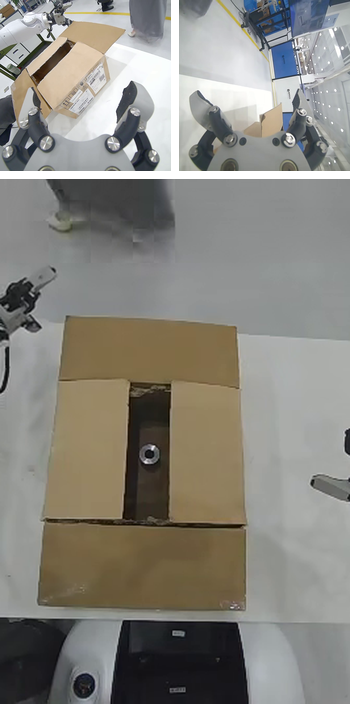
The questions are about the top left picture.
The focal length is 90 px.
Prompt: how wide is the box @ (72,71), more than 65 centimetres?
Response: No.

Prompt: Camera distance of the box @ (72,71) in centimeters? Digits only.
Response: 28.8

